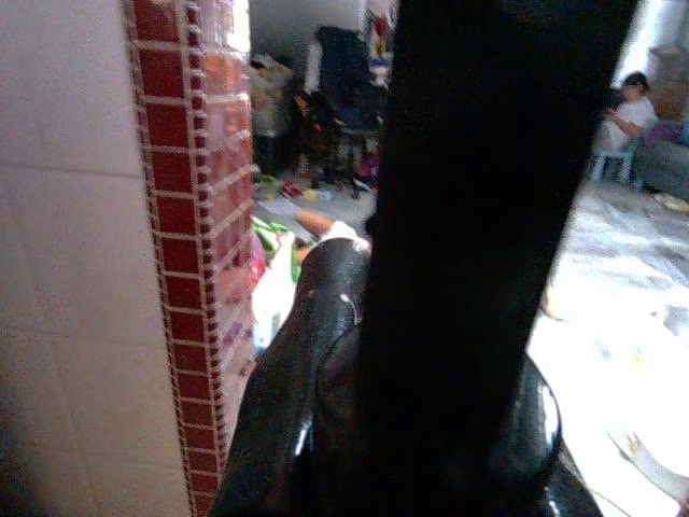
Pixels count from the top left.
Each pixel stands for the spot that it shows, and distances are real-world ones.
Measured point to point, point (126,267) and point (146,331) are 0.091 m apart.
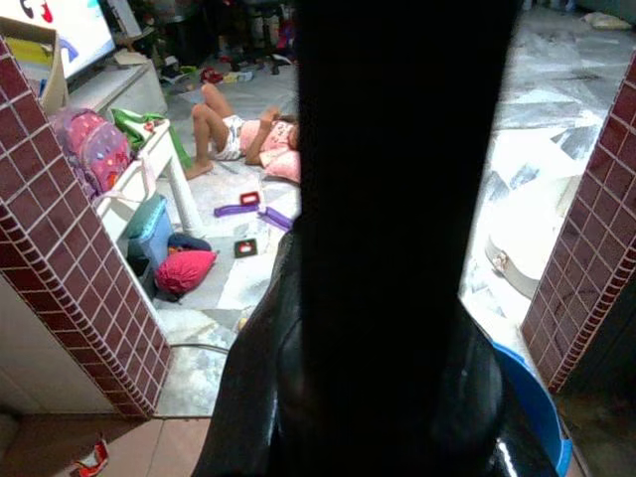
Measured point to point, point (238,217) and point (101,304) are 0.719 m apart.
